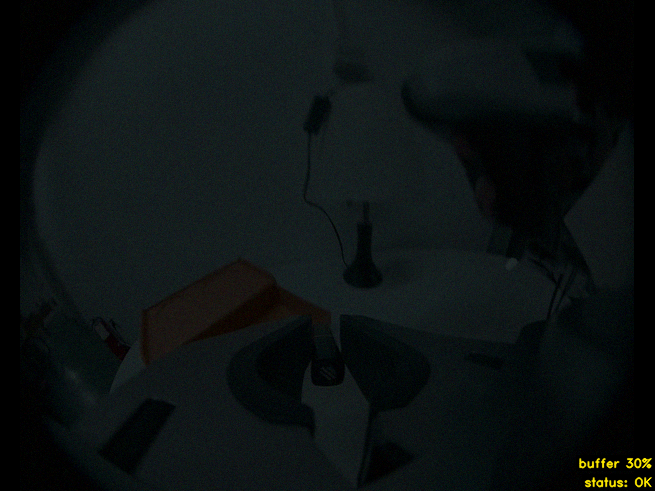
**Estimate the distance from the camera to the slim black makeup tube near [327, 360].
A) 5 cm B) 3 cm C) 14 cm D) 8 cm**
D)

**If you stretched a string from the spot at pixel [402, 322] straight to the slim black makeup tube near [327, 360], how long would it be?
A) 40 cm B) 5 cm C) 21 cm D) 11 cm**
C)

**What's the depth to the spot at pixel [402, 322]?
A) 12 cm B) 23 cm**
B)

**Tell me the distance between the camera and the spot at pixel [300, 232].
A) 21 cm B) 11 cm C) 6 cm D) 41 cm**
D)

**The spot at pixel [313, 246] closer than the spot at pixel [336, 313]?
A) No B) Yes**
A)

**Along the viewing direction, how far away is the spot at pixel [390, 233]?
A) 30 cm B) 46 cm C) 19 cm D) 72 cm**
B)

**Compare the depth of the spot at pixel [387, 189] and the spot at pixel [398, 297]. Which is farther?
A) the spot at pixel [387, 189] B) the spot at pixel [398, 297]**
B)

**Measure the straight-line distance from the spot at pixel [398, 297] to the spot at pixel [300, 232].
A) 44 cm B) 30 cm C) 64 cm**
B)

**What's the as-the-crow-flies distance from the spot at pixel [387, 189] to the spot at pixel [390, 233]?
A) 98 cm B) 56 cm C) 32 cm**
C)

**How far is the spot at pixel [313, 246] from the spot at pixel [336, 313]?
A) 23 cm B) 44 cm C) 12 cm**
A)

